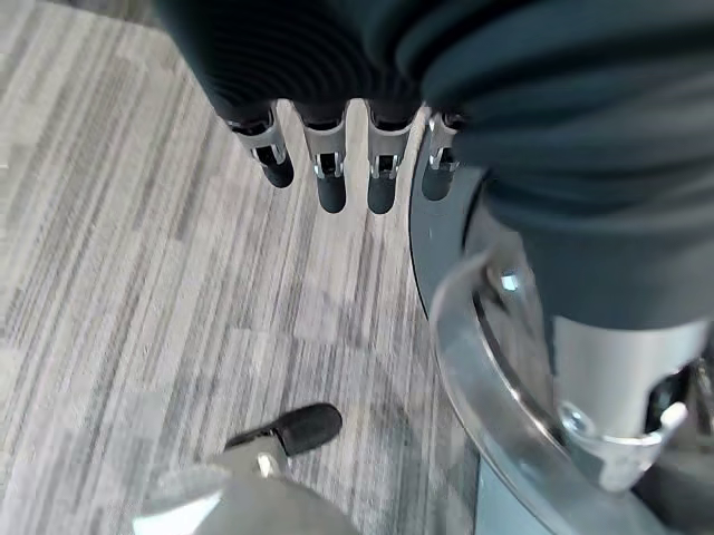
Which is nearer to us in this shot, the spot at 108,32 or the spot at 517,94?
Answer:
spot at 517,94
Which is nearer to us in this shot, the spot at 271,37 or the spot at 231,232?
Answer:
spot at 271,37
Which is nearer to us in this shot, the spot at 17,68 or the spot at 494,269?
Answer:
spot at 494,269
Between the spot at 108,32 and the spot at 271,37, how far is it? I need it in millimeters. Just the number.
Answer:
859
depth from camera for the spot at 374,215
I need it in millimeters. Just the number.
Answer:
679
